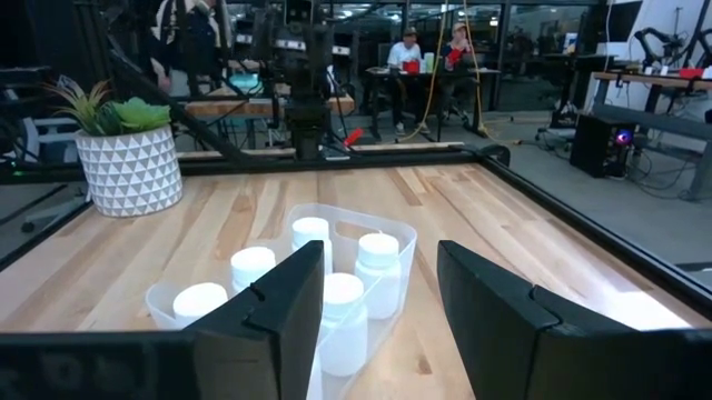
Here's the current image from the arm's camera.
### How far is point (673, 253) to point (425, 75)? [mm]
2475 mm

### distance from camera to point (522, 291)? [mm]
72 mm

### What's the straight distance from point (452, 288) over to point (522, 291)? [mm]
23 mm

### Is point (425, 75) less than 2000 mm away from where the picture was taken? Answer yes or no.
No

